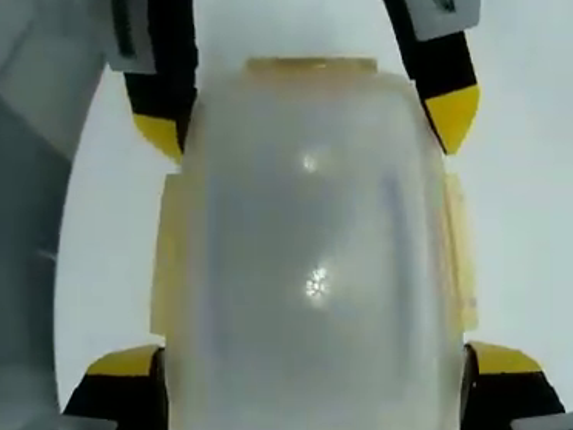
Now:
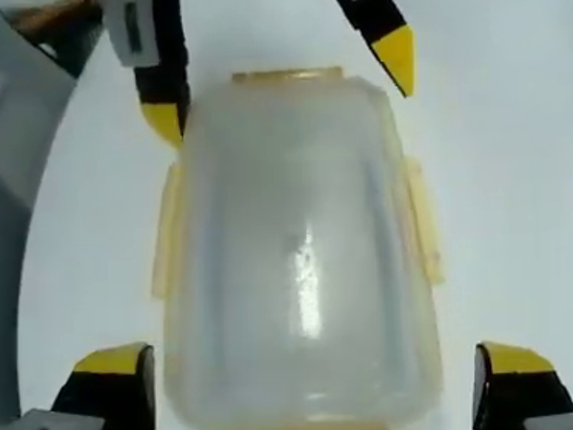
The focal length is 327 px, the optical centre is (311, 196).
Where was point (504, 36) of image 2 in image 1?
out of view
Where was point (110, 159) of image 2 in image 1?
hidden
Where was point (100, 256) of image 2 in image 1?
hidden
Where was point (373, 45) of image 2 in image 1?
moved
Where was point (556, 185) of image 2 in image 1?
out of view
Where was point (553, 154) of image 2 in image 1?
out of view
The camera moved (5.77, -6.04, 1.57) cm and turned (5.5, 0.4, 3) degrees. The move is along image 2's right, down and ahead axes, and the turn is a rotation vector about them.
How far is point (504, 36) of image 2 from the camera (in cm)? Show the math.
Same point in image 1: out of view, so can't triangulate
Estimated depth: about 32.1 cm
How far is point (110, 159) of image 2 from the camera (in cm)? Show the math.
Same point in image 1: hidden, so can't triangulate
Estimated depth: about 23.8 cm
